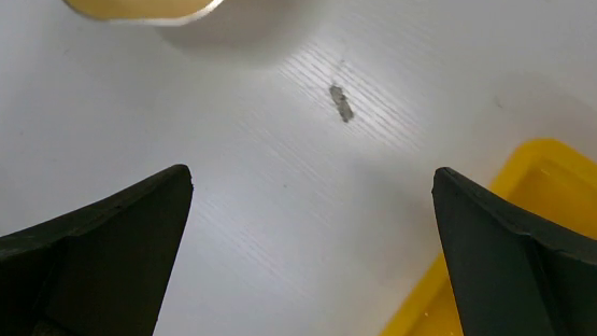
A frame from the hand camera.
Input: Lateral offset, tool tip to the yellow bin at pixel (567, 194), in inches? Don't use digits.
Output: right seven inches
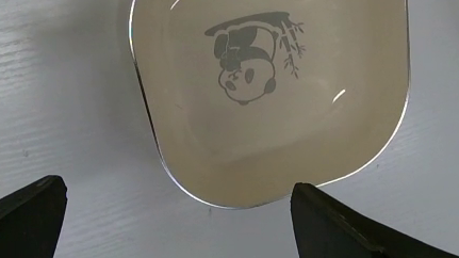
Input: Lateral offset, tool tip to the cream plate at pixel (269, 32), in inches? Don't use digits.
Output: right two inches
